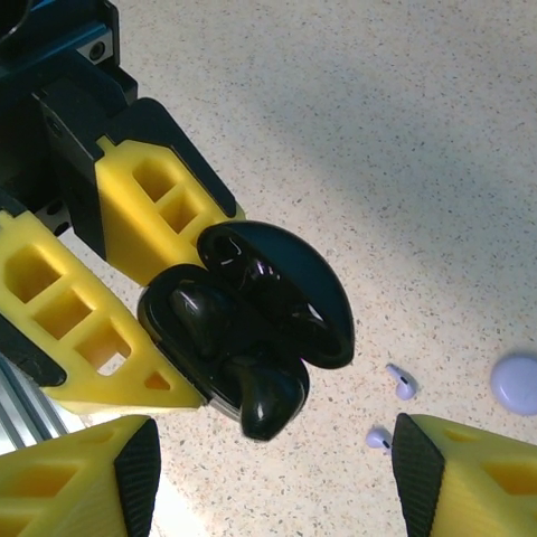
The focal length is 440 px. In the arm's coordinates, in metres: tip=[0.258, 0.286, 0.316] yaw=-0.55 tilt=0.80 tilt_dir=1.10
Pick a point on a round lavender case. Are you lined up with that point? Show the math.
Round lavender case: at (523, 383)
Going straight down, the gripper lands at: (278, 434)
Offset right in the image ≈ 0.180 m
Offset up in the image ≈ 0.032 m
Image right, in the arm's axes = (cos(yaw), sin(yaw)) = (cos(-0.55), sin(-0.55)) = (0.853, -0.523)
Image up, in the arm's axes = (-sin(yaw), cos(yaw)) = (0.523, 0.853)
Move = offset right · image right + offset up · image up = 0.180 · (0.853, -0.523) + 0.032 · (0.523, 0.853) = (0.170, -0.067) m
New position = tip + move = (0.258, 0.286) + (0.170, -0.067) = (0.428, 0.219) m
Length of the move = √(0.170² + (-0.067)²) = 0.183 m
Lined up (within 0.02 m)? 0.183 ≥ 0.02, so no
